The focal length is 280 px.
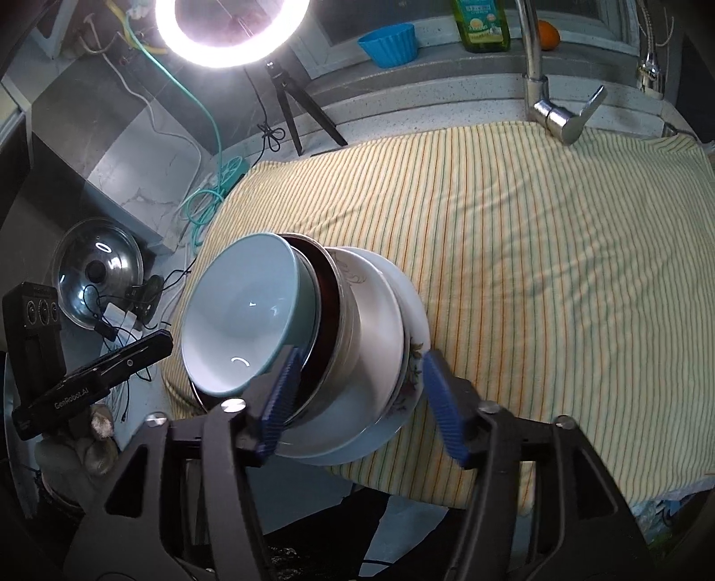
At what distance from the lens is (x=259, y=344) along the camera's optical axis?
149 mm

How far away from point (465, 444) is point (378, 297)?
0.477 feet

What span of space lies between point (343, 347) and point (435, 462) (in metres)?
0.126

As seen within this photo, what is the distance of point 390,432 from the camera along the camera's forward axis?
17.7 cm

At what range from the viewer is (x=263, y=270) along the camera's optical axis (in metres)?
0.167

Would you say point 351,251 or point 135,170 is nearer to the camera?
point 351,251

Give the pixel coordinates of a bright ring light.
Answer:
[223, 31]

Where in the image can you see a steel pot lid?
(96, 277)

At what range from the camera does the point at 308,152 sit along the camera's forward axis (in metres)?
0.502

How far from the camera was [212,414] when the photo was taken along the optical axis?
0.224ft

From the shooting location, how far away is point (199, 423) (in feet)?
0.226

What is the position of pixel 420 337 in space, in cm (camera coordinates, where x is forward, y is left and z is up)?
(19.8, -4.6, -4.0)

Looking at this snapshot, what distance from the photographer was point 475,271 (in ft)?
0.752

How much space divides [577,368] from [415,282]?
0.163 metres

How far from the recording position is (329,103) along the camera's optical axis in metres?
0.471

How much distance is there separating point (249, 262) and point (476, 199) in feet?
0.728

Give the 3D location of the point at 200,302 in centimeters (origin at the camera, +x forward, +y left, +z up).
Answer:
(18.0, 11.7, -1.4)

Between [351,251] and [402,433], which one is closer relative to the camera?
[402,433]

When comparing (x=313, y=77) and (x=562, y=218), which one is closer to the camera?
(x=562, y=218)
